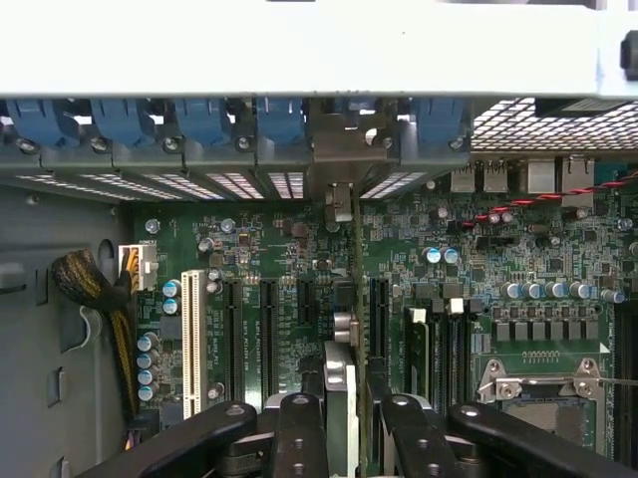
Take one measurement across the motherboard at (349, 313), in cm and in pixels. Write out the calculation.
Physical size: about 27.5 cm
Edges: (137, 305), (614, 323)
Apparent size = sqrt((614 - 137)^2 + (323 - 305)^2) = 477 px
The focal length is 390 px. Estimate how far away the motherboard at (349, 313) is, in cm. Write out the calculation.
Depth = focal length * physical size / apparent size = 390 * 27.5 / 477 = 22.5 cm
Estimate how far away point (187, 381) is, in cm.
20.8
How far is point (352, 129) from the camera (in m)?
0.112
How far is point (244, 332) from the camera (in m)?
0.220
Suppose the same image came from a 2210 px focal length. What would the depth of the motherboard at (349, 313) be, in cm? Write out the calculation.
Depth = focal length * physical size / apparent size = 2210 * 27.5 / 477 = 127.4 cm
